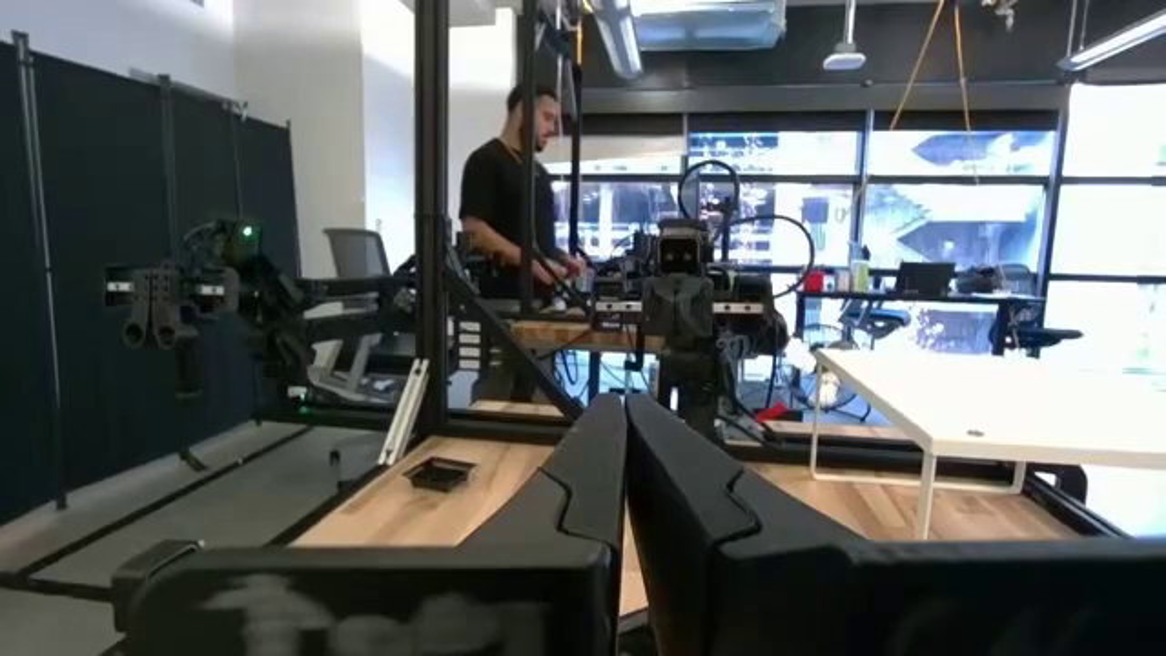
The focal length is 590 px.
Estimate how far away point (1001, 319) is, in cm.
415.7
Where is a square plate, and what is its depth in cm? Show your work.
Position in the image: (439, 474)
Opposite edges: (414, 470), (467, 479)
Span in pixels = √((467 - 414)² + (479 - 470)²) = 54 px
True span ≈ 6.4 cm
Depth = focal length · true span / span in pixels = 590 · 6.4 / 54 = 69.9 cm
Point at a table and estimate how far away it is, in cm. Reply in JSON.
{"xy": [993, 396], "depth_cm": 48.3}
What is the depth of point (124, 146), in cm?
239.1
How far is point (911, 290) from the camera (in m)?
4.055
